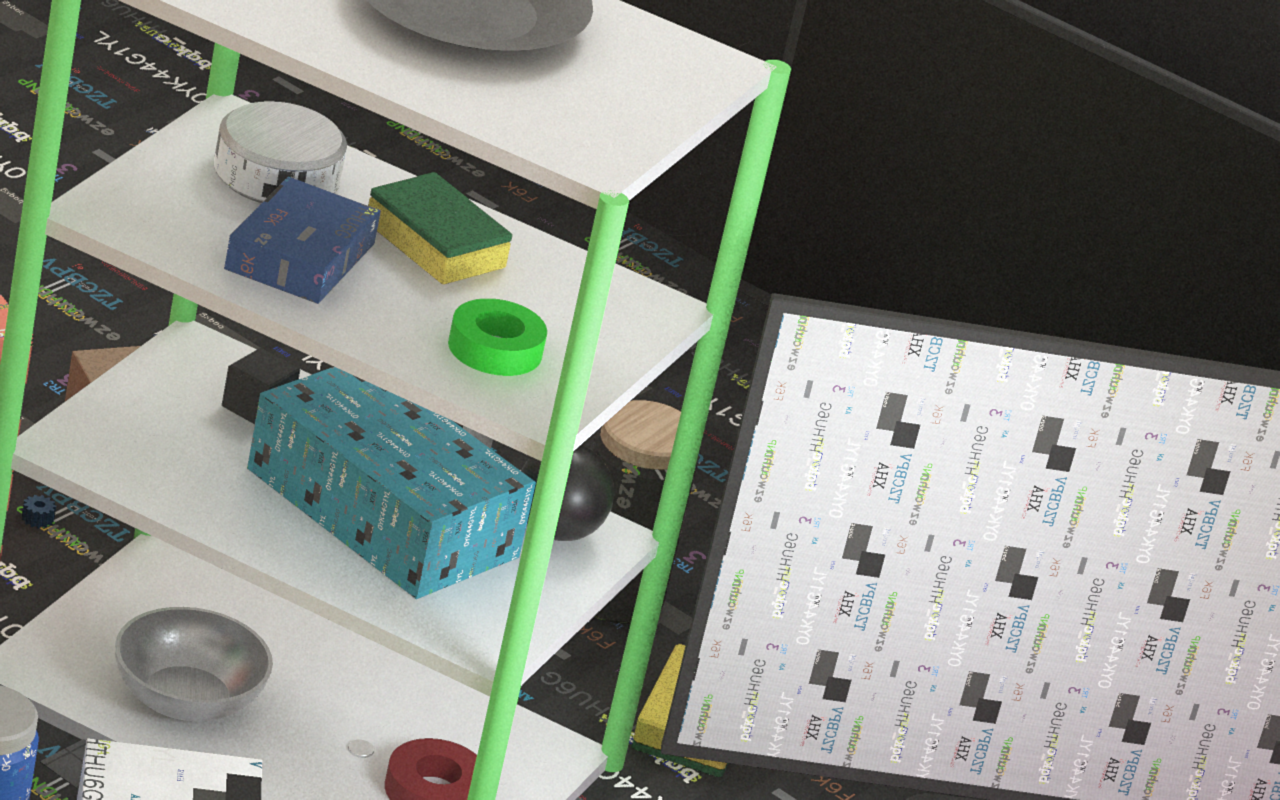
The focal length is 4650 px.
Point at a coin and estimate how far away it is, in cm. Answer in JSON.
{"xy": [361, 748], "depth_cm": 319.0}
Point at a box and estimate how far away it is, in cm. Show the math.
Pixel: (302, 240)
Opposite edges: (246, 219), (358, 260)
Size in pixels = √((358 − 246)² + (260 − 219)²) = 119 px
True size ≈ 7.7 cm
Depth = focal length × true size ÷ size in pixels = 4650 × 7.7 ÷ 119 = 300.9 cm
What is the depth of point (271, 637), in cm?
328.1
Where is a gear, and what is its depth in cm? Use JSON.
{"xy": [38, 511], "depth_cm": 335.3}
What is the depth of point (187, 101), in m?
3.916
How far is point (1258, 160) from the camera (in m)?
3.312
